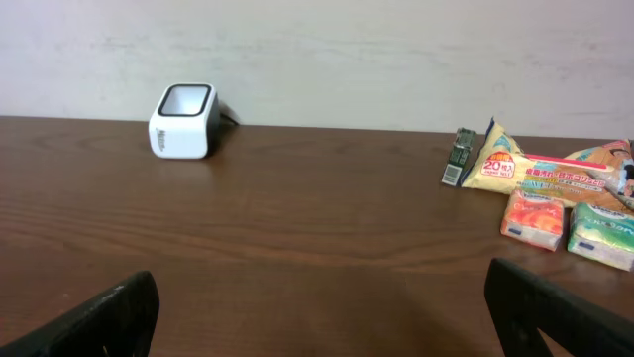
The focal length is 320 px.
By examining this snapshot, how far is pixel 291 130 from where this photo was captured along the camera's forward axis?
1.984 ft

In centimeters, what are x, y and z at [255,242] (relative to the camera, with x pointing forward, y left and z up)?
(35.0, 6.4, -7.1)

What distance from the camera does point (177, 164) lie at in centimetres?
49.1

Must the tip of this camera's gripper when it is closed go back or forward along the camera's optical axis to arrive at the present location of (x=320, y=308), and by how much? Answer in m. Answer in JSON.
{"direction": "forward", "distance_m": 0.186}

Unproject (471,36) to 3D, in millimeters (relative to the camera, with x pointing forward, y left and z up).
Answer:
(495, -244, 219)

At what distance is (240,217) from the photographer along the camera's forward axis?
0.38m

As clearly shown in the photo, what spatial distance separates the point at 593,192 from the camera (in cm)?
37.7

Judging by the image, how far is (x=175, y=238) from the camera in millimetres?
353

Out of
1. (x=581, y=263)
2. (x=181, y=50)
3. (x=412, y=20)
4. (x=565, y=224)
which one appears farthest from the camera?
(x=181, y=50)

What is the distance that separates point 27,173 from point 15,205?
90 millimetres

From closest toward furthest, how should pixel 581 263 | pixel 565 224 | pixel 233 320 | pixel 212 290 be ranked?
pixel 233 320 → pixel 212 290 → pixel 581 263 → pixel 565 224

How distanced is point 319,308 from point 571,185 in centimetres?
33.8

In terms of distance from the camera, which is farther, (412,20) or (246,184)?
(412,20)

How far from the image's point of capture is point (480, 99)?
0.55 m

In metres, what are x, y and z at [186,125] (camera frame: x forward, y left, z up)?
(0.460, 0.183, 0.074)

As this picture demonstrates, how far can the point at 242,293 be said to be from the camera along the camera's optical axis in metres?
0.29

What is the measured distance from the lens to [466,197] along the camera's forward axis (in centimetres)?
42.5

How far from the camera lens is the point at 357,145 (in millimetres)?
555

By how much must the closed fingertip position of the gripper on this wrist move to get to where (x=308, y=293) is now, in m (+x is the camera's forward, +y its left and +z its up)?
(0.201, 0.005, -0.072)

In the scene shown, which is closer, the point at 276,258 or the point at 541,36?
the point at 276,258

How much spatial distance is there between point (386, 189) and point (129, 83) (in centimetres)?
49.2

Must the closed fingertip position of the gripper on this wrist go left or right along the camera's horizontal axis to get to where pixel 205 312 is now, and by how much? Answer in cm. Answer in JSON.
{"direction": "left", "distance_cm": 9.3}

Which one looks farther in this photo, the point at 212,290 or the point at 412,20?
the point at 412,20

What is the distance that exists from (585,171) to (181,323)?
46.5 centimetres

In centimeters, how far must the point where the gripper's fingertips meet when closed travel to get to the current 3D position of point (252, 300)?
21.4

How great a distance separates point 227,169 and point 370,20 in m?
0.32

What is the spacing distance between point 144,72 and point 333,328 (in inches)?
21.01
